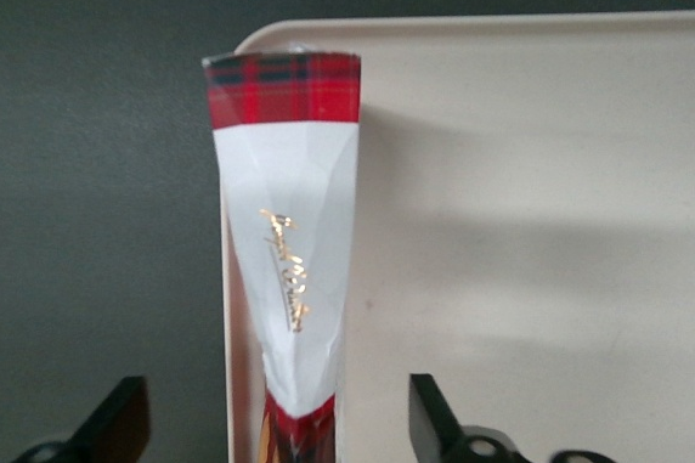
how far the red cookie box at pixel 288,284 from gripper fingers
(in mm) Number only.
61
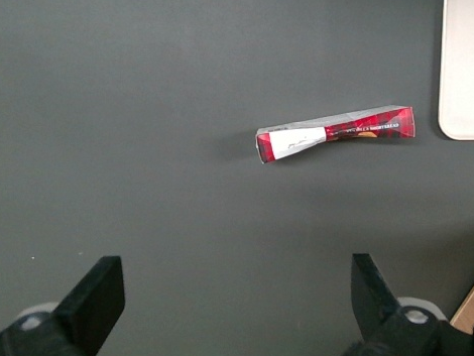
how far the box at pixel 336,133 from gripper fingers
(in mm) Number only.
372
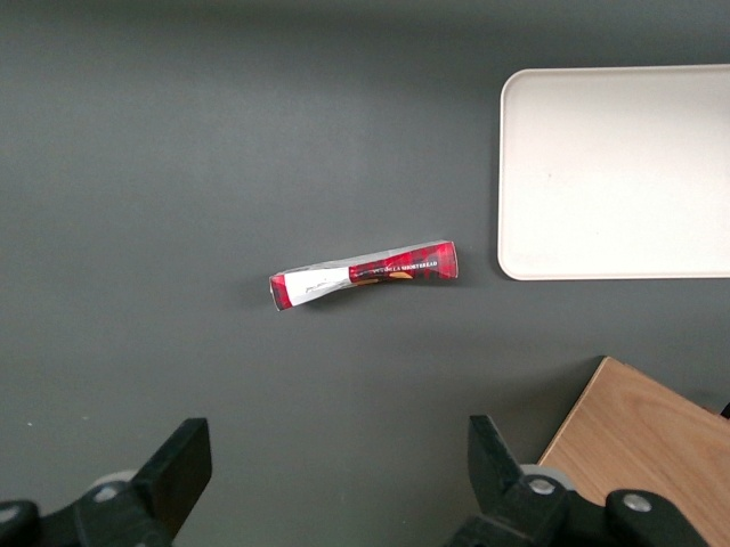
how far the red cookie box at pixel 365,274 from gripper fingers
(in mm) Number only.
330
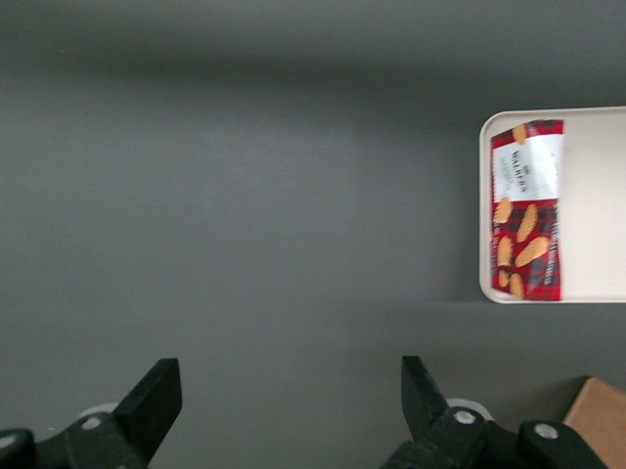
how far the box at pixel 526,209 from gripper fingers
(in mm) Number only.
410
